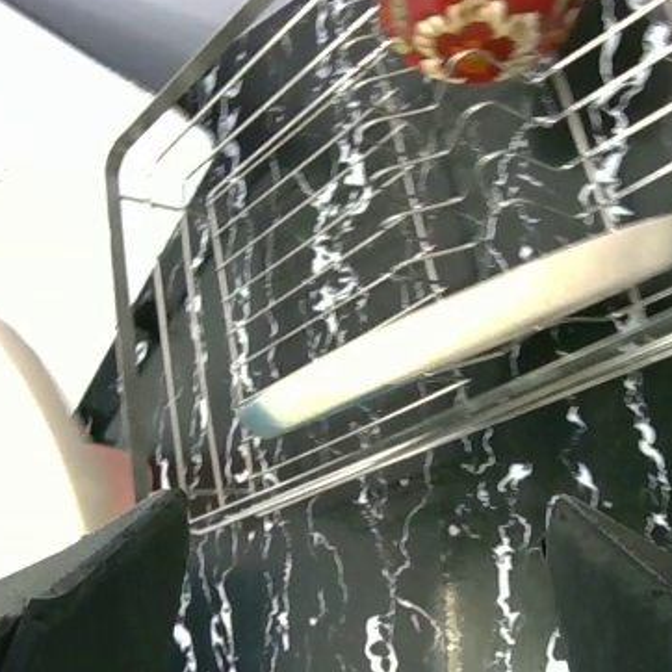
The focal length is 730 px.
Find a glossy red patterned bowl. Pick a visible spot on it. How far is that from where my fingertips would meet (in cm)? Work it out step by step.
Where the fingertips would meet: pixel (358, 509), depth ≈ 14.9 cm
Glossy red patterned bowl: pixel (465, 21), depth ≈ 36.1 cm
Forward = object depth - fingertip depth = 36.1 - 14.9 = 21.2 cm
Right of the fingertips ≈ 5.1 cm
Down from the fingertips ≈ -21.6 cm
Total distance = √(forward² + right² + down²) = √(21.2² + 5.1² + (-21.6)²) = 30.7 cm
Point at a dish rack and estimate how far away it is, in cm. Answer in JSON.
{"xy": [370, 188], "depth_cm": 52.4}
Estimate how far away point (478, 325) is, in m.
0.224
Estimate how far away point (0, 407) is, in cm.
22.4
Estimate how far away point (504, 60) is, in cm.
38.1
